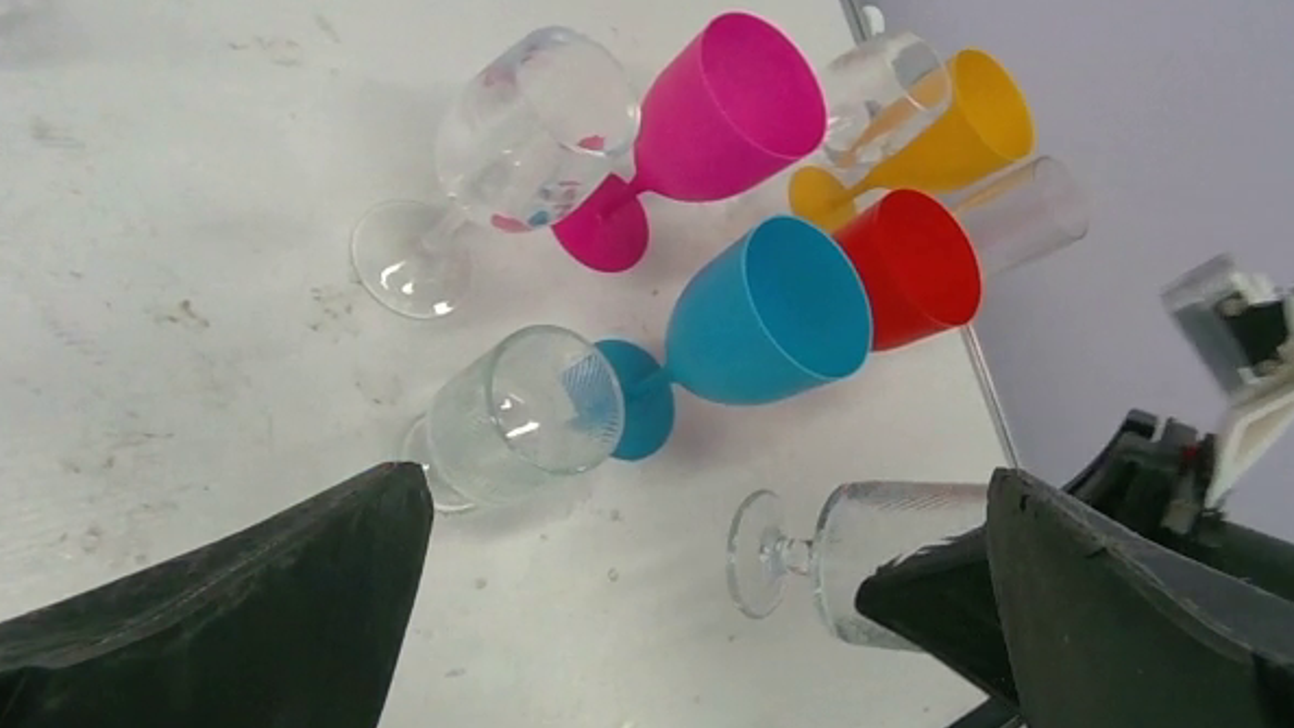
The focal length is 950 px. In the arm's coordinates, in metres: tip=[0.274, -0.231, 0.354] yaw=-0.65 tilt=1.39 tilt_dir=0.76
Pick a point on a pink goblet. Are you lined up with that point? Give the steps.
Pink goblet: at (713, 101)
Going straight down, the gripper lands at: (200, 684)
Offset right in the picture ≈ 0.126 m
Offset up in the picture ≈ 0.263 m
Picture right, in the arm's axes = (cos(yaw), sin(yaw)) = (cos(-0.65), sin(-0.65)) = (0.796, -0.605)
Picture up, in the arm's axes = (-sin(yaw), cos(yaw)) = (0.605, 0.796)
Move = offset right × picture right + offset up × picture up = 0.126 × (0.796, -0.605) + 0.263 × (0.605, 0.796) = (0.259, 0.133) m
Target = tip + move = (0.274, -0.231) + (0.259, 0.133) = (0.533, -0.098) m
Length of the move = √(0.259² + 0.133²) = 0.291 m
Lined up (within 0.02 m)? 0.291 ≥ 0.02, so no
